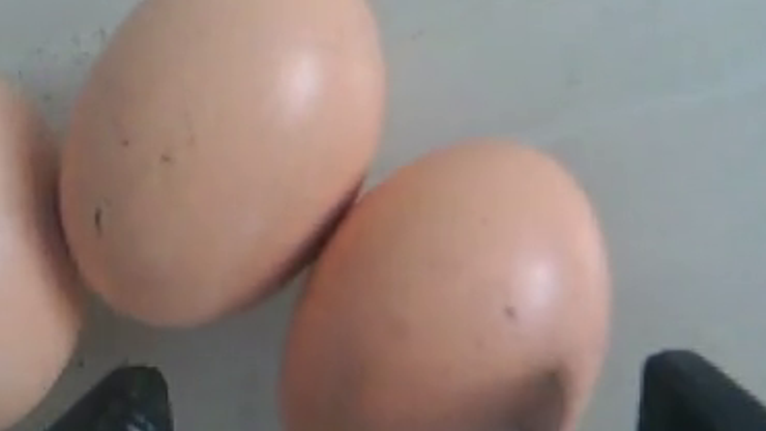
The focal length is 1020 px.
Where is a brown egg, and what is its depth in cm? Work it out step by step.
Location: (230, 108)
Edge pixels: (104, 54), (339, 214)
Span in pixels = √((339 − 104)² + (214 − 54)²) = 284 px
Actual span ≈ 3.8 cm
Depth = focal length × actual span / span in pixels = 1020 × 3.8 / 284 = 13.6 cm
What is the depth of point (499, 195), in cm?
13.4
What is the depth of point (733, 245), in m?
0.169
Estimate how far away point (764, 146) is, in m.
0.169
